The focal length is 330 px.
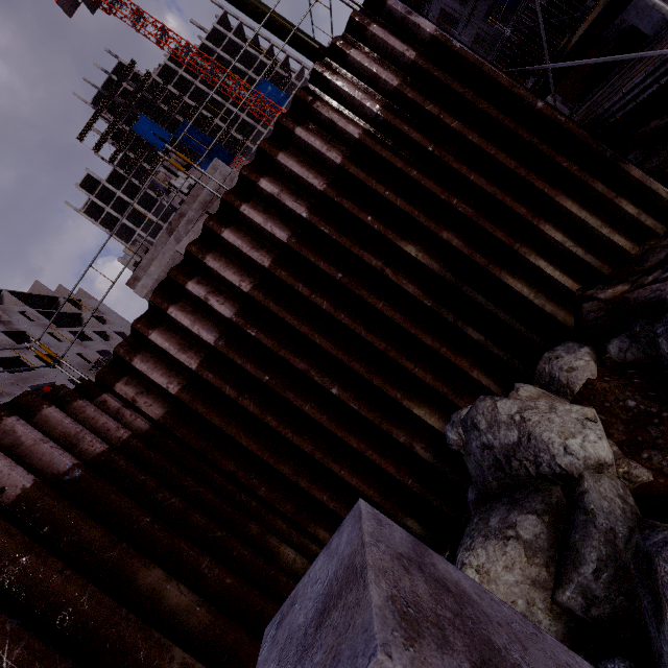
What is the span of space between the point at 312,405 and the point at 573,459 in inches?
135

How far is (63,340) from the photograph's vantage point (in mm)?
37938

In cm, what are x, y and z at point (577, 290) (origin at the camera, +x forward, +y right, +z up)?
(520, 379, 67)

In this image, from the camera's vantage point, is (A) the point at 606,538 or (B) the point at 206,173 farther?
(B) the point at 206,173

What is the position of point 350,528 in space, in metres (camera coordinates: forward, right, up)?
(1.14, 0.06, -0.66)

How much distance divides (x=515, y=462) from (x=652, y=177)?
543cm

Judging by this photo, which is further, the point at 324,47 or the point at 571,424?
the point at 324,47

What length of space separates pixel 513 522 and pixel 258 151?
590 cm

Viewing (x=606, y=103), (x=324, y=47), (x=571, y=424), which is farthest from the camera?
(x=324, y=47)

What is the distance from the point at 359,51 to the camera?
5320 mm

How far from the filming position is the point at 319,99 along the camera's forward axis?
17.6 feet

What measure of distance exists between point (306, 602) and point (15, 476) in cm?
365

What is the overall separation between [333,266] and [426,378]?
230 cm

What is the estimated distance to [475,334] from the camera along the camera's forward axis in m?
5.26

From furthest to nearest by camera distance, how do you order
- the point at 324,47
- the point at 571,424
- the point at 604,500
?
the point at 324,47 → the point at 571,424 → the point at 604,500

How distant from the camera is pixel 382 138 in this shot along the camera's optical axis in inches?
213

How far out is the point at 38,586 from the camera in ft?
8.52

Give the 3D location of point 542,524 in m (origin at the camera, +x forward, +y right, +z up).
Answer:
(2.87, 1.79, -1.64)

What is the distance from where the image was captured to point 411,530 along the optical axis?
17.5 ft

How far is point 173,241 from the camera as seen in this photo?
8500 mm

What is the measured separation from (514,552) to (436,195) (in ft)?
15.5

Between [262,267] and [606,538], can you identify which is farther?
[262,267]

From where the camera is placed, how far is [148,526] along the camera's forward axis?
3637 mm
